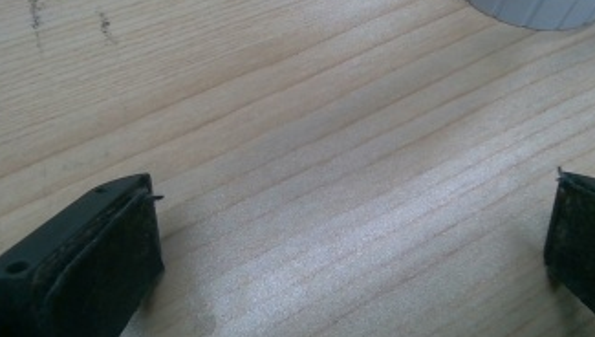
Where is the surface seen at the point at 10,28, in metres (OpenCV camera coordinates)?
(-0.095, -0.047, 0.134)

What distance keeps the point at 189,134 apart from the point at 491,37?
9.9cm

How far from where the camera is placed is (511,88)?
0.381ft

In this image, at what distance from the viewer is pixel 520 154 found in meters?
0.106

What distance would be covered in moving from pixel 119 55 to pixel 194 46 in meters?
0.024

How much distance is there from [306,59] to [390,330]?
0.081 m

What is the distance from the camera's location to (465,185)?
0.103 meters

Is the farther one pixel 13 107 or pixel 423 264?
pixel 13 107

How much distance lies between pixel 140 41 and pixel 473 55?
106 millimetres

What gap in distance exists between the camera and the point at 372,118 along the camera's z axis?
11.3 centimetres

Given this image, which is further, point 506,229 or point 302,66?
point 302,66

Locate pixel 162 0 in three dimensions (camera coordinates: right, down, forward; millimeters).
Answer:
(-46, -58, 137)

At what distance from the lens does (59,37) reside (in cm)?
13.1

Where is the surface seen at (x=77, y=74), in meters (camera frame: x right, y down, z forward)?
(-0.068, -0.029, 0.124)

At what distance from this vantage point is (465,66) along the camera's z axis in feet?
0.394

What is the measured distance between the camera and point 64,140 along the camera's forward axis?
0.114 meters

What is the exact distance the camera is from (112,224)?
0.069 metres

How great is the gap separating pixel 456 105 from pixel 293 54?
5.2 centimetres

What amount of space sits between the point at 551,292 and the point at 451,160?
3.9 cm

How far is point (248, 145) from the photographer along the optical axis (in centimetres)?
11.1

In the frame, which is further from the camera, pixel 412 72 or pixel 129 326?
pixel 412 72
